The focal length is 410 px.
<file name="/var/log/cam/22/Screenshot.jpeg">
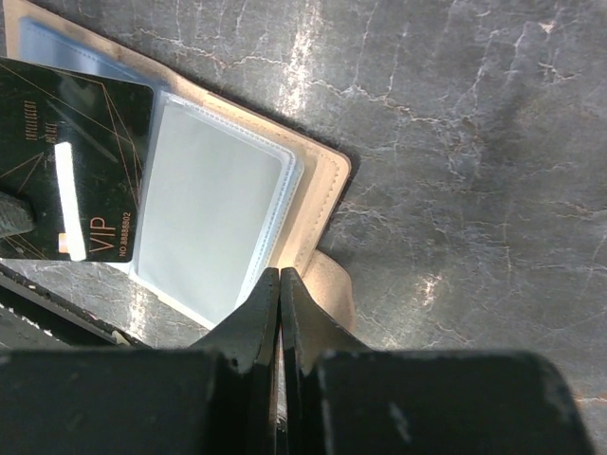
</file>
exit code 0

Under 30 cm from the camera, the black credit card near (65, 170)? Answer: yes
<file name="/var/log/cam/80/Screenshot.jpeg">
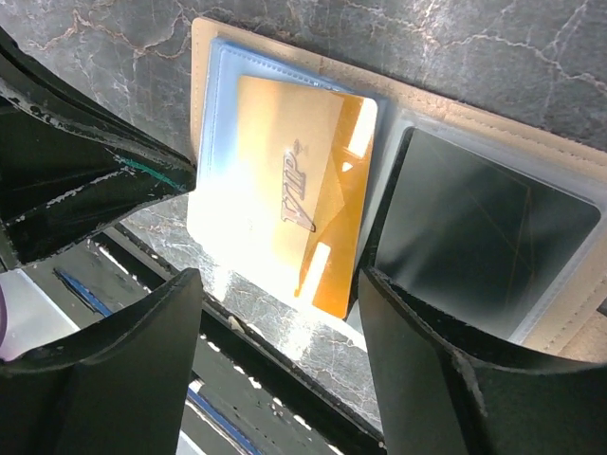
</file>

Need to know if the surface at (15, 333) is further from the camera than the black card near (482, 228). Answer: yes
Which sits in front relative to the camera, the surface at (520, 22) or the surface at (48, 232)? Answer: the surface at (520, 22)
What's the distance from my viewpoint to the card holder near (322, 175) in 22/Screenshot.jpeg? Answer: about 14.5 cm
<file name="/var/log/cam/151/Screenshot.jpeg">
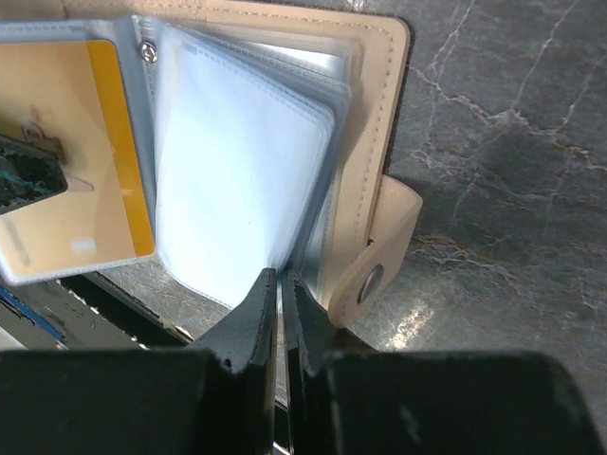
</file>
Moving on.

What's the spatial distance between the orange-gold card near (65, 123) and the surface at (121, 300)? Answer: about 13.2 cm
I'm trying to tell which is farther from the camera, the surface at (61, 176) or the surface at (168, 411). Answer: the surface at (61, 176)
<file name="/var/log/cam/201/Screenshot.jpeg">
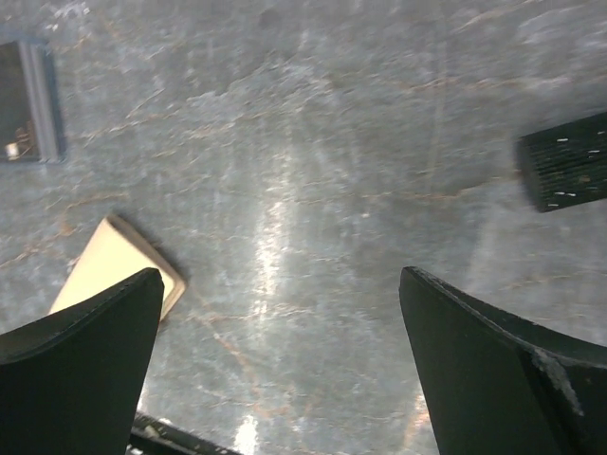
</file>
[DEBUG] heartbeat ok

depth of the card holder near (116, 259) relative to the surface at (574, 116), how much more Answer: about 7.3 cm
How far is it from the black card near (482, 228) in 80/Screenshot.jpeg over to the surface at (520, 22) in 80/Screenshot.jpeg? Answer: about 5.5 cm
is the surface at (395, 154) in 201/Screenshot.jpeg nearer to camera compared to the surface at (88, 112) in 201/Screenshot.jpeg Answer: yes
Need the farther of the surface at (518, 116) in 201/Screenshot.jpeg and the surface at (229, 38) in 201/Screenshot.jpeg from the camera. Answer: the surface at (229, 38) in 201/Screenshot.jpeg
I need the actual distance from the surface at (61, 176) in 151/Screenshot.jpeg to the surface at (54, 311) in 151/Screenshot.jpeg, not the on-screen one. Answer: about 19.0 cm
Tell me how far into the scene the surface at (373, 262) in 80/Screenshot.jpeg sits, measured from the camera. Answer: about 14.6 cm
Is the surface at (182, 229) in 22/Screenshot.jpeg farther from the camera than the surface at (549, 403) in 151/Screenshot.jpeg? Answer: yes
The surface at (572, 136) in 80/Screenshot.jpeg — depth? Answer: about 10.7 cm
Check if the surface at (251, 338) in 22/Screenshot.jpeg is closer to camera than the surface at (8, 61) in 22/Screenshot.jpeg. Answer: yes
